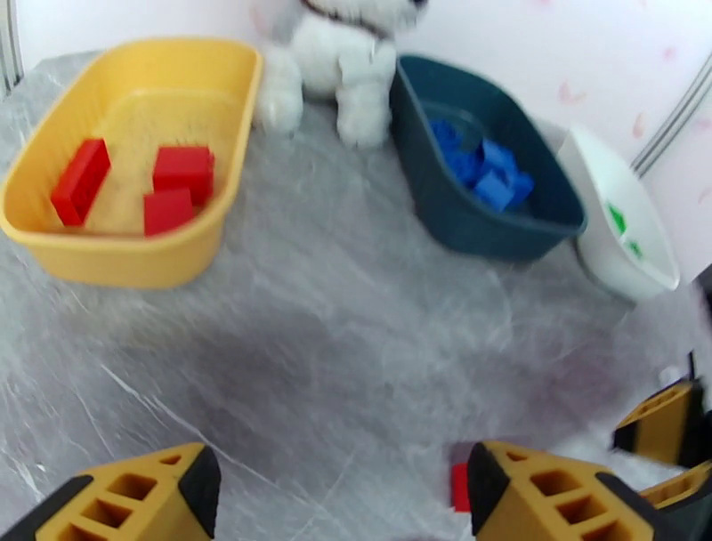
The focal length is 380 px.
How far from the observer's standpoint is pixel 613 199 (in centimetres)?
44.8

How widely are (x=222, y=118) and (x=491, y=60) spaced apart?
39.0cm

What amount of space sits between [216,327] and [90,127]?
0.223 m

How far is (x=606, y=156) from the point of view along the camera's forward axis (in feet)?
1.403

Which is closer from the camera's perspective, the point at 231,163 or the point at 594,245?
the point at 231,163

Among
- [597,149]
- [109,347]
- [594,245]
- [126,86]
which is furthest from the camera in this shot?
[597,149]

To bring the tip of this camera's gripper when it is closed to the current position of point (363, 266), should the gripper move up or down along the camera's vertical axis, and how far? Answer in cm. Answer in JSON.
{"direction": "up", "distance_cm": 5.7}

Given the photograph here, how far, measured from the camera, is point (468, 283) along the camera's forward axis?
284mm

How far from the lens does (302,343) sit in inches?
8.78

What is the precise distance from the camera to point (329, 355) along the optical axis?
0.735 feet

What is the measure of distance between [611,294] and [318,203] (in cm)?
33.6

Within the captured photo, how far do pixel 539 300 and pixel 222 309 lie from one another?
258 mm

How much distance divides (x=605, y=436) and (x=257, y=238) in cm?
33.5

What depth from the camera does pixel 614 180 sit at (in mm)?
441

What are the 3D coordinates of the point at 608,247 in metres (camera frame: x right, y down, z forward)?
(0.265, -0.031, 0.304)

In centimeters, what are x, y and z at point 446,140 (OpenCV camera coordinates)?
(10.0, -13.7, 34.4)

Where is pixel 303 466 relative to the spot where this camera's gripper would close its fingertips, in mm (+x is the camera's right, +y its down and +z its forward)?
(-25, 54, 95)

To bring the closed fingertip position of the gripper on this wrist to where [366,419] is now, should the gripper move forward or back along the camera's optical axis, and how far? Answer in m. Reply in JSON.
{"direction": "forward", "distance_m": 0.118}

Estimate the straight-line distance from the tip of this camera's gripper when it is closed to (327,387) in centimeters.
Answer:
12.4

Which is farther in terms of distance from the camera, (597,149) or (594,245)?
(597,149)

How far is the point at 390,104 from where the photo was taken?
338mm

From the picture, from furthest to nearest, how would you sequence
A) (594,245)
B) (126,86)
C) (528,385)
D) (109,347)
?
(594,245)
(126,86)
(528,385)
(109,347)

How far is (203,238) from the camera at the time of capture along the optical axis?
18.3cm

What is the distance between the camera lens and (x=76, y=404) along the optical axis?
162mm

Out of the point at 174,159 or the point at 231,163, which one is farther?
the point at 174,159

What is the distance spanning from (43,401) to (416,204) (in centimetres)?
31.4

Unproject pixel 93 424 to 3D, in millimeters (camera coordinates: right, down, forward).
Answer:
(-142, 82, 160)
